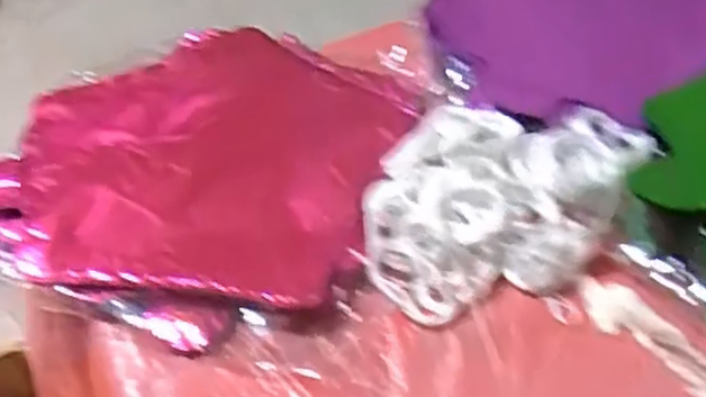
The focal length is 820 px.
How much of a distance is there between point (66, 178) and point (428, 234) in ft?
0.72

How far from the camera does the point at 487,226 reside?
1.466 feet

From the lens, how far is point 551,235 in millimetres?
447

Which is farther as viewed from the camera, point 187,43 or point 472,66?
point 187,43

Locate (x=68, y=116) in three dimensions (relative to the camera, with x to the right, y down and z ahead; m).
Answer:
(-0.183, -0.052, 0.527)

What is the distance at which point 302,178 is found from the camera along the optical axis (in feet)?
1.60

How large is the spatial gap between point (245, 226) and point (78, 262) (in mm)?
93

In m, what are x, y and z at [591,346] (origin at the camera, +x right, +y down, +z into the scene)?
(0.125, 0.077, 0.422)

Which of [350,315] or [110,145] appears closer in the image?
[350,315]

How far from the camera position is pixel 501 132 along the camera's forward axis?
47.8 centimetres

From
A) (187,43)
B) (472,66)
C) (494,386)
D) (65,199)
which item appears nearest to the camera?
(494,386)

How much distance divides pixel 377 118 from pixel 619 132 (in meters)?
0.15

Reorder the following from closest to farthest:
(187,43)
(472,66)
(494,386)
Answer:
(494,386) < (472,66) < (187,43)

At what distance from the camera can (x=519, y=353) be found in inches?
16.63

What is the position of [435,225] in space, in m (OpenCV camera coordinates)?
(0.044, 0.014, 0.432)

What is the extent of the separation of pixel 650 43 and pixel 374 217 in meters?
0.29

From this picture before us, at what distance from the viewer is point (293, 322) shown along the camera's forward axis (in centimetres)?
43.1

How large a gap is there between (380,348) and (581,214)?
133 mm

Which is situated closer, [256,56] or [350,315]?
[350,315]

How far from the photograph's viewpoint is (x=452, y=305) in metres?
0.44

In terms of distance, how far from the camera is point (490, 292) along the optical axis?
0.44 m

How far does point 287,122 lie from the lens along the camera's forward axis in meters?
0.52

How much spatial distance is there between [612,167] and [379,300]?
0.496 ft
